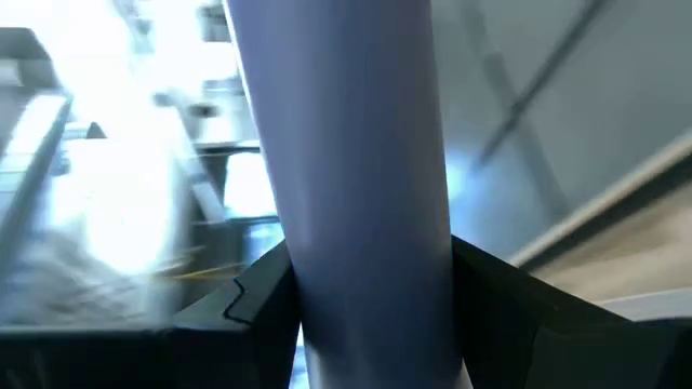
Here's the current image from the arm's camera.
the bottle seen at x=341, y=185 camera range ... 7.4 cm.
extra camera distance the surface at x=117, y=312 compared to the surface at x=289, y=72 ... 323.7 cm.
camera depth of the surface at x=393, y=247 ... 7.7 cm.
